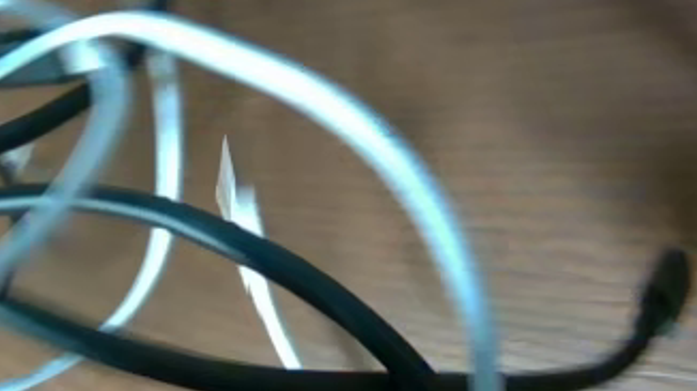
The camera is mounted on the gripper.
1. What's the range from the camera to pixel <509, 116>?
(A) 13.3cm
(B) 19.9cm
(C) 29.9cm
B
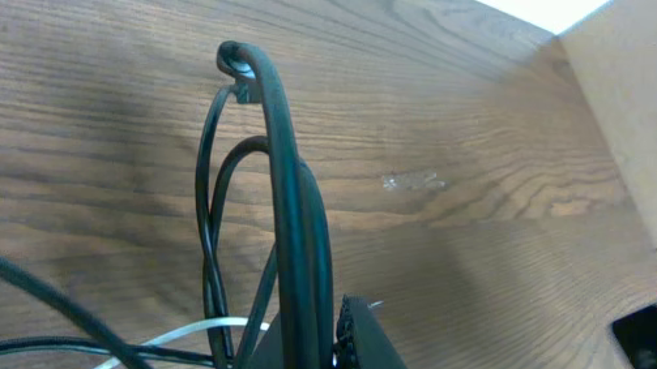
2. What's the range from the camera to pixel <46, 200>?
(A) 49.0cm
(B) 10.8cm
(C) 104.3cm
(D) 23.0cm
D
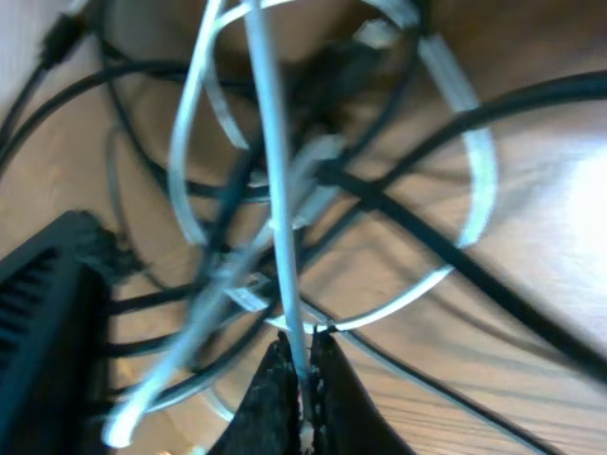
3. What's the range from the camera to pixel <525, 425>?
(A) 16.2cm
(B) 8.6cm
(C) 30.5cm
A
